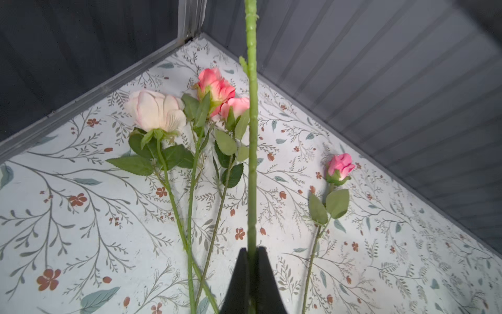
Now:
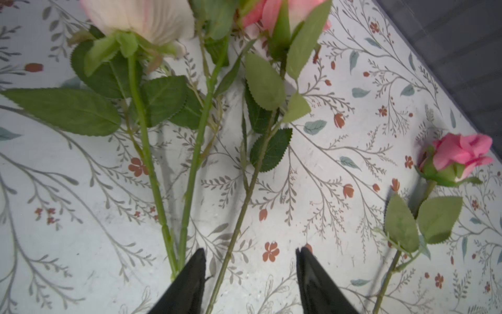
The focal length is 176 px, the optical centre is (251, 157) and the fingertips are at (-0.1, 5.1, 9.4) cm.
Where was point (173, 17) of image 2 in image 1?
[176, 119]
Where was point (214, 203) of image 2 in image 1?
[203, 208]
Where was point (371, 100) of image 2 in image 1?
[288, 144]
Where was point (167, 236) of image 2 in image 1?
[180, 225]
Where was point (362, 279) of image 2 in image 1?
[301, 247]
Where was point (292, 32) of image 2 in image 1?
[236, 120]
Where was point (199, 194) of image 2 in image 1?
[195, 204]
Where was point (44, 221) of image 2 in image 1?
[113, 224]
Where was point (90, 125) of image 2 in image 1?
[142, 171]
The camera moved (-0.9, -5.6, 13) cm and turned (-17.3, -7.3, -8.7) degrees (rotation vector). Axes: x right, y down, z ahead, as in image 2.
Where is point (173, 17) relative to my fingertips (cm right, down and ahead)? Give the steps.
Same point in image 1: (176, 119)
Lens distortion: small, but non-square pixels can throw off triangulation
Depth ~ 12.6 cm
Right of the camera ~ -5.6 cm
Down from the camera ~ -9.4 cm
Offset = (right, down, depth) - fingertips = (-5.6, -9.4, 12.6) - (-0.1, 5.1, 9.4) = (-5.5, -14.5, 3.2) cm
Would closing now pinch that exact spot? no
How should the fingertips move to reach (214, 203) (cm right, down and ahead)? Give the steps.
Same point in image 1: (203, 208)
Lens distortion: small
Without the rotation = (203, 208) rotated by (17.3, 7.3, 8.7) degrees = (225, 147)
Disparity in y = 147 - 203 = -56 px
Pixels from centre = 147 - 157 = -10 px
Depth = (focal length * move down - pixels from centre * move ahead) / disparity = (176 * (-5.6) - (-10) * 13) / (-56) = (-985.6 - (-130)) / (-56) = -855.6 / (-56) = 15.3 cm
Right of the camera ~ -3.2 cm
Down from the camera ~ 3.7 cm
Offset = (right, down, depth) - fingertips = (-3.2, 3.7, 15.3) - (-0.1, 5.1, 9.4) = (-3.1, -1.4, 5.9) cm
Would closing now pinch that exact spot? no
